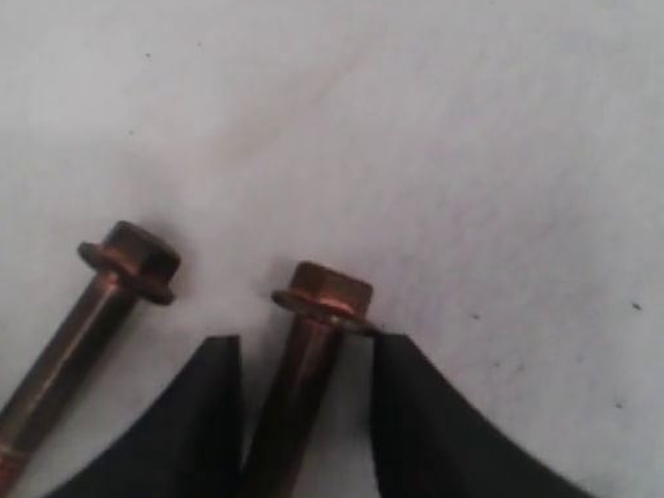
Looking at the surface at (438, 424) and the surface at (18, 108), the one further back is the surface at (18, 108).
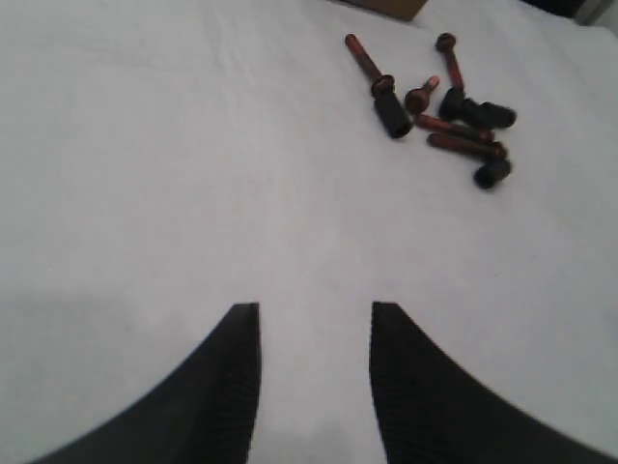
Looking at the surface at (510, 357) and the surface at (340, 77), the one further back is the surface at (340, 77).
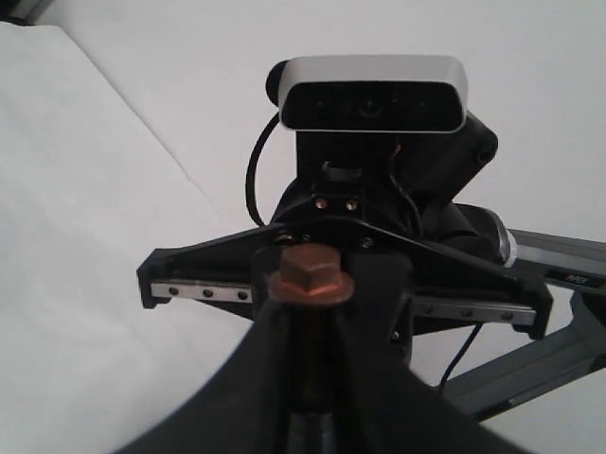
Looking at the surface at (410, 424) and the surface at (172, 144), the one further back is the surface at (172, 144).
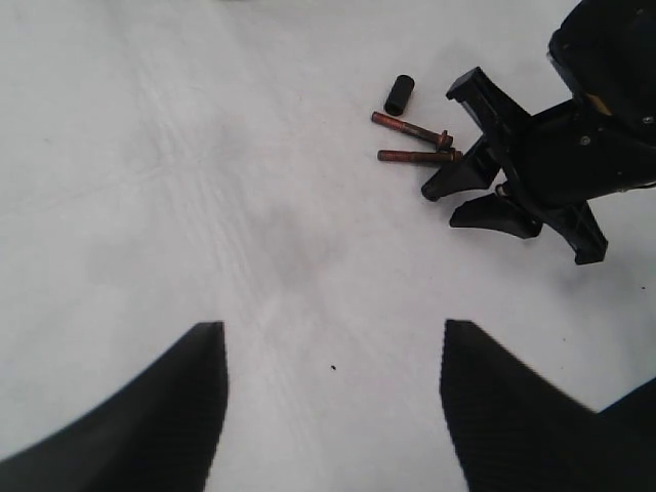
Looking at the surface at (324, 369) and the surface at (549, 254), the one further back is the surface at (549, 254).
